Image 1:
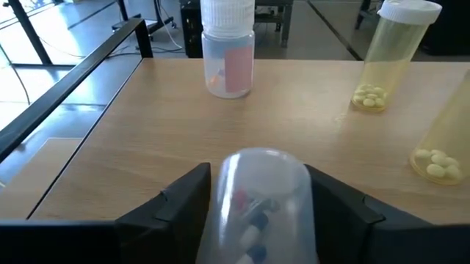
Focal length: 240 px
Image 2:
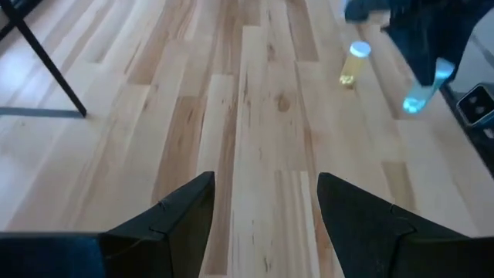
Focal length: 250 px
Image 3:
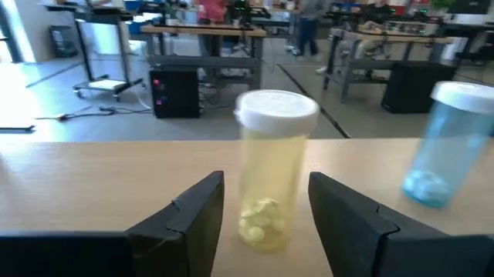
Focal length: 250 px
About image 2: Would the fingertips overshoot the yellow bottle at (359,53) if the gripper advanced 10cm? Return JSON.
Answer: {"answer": false}
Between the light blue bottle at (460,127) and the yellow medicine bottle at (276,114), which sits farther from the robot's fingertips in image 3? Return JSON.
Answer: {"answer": "light blue bottle"}
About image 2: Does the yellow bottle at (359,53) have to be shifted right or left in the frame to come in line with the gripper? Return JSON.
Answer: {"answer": "left"}
